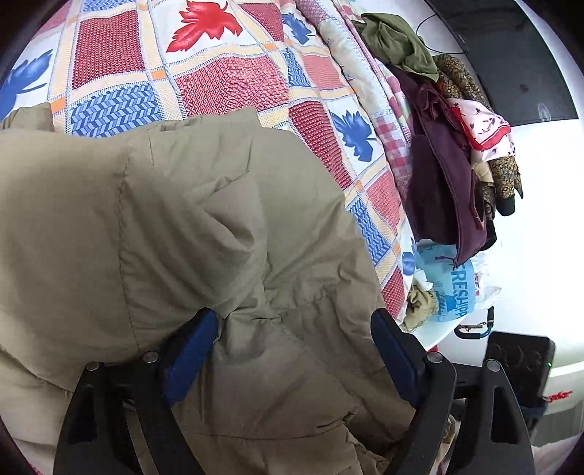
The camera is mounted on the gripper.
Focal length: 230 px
greater camera distance (the surface at (359,98), the surface at (401,372)) = surface at (359,98)
camera-to-surface at (369,195) distance (centimeters) = 36.9
camera depth of the surface at (428,114) (centimeters) = 37.9
the surface at (428,114) distance from the surface at (484,198) (centimeters) = 27.5
